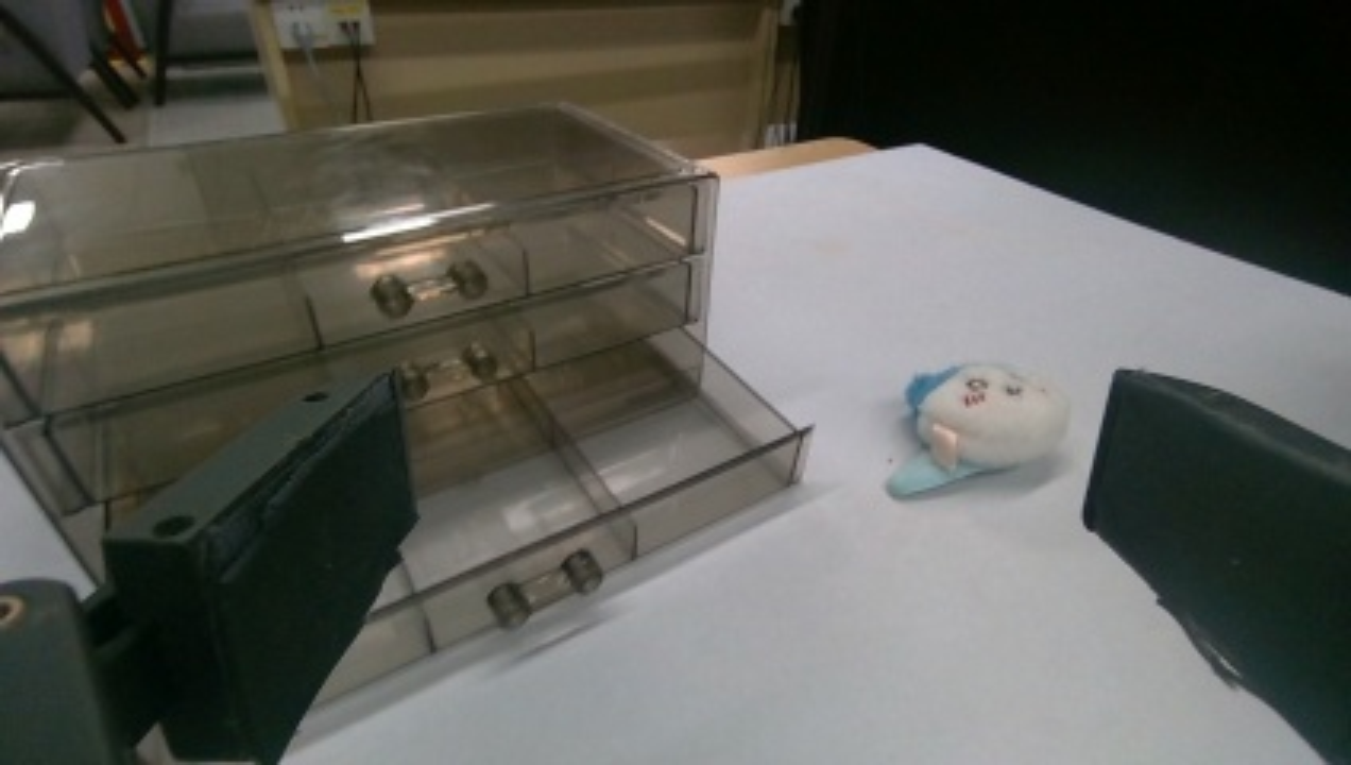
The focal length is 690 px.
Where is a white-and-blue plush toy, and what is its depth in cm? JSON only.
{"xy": [992, 412], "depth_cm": 26.9}
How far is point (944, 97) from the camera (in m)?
1.133
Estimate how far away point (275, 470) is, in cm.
6.6
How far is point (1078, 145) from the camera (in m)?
0.894
